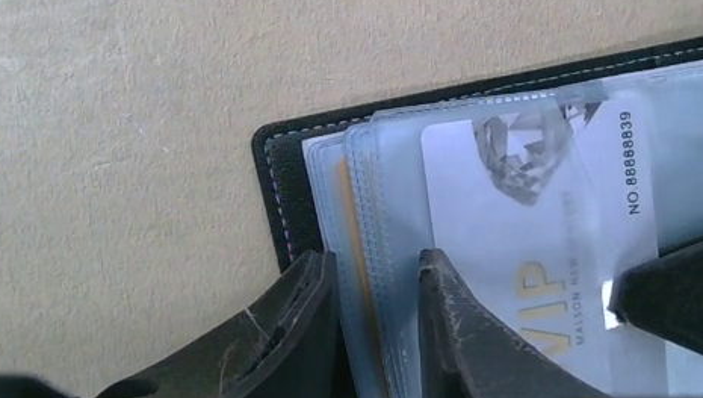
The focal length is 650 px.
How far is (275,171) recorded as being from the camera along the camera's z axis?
6.03 inches

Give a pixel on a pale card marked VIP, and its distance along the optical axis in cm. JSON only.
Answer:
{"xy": [531, 211], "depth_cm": 15.2}

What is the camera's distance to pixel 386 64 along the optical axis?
0.504ft

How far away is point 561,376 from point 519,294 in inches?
3.08

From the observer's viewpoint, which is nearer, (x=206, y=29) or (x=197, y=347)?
(x=197, y=347)

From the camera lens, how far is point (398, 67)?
0.154 metres

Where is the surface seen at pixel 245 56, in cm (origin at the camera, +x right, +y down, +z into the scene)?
(-2.4, -3.3, 15.0)

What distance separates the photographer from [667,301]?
14.6 cm

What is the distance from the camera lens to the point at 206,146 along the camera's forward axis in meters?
0.153

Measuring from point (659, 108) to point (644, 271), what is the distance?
40 mm

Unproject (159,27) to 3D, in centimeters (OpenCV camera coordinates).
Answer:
(-4.3, -3.8, 14.7)

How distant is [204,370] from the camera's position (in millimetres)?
82

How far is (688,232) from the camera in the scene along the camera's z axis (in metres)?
0.159

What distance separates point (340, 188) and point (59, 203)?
0.063m

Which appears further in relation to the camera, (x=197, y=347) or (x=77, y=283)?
(x=77, y=283)

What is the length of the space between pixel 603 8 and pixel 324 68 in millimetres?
72

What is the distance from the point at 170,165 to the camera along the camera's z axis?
0.502ft
